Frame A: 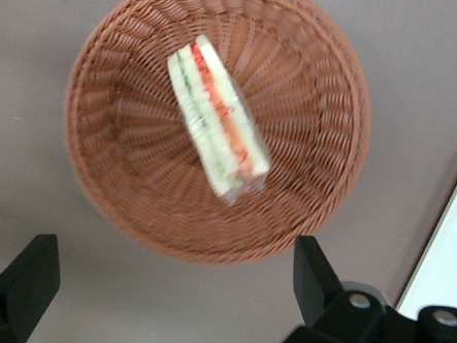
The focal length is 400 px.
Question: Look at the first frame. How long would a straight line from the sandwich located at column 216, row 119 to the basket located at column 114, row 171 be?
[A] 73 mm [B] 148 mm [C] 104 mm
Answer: [B]

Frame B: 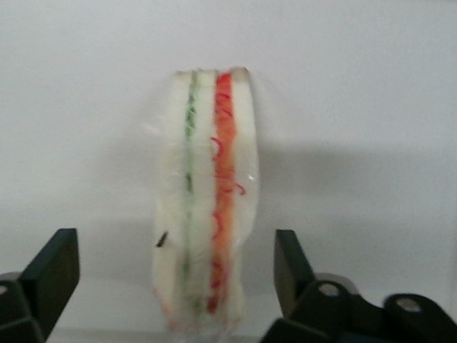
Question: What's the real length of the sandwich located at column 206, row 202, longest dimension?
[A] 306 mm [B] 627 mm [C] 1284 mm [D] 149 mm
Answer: [D]

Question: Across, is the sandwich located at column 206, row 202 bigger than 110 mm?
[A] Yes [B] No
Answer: [B]

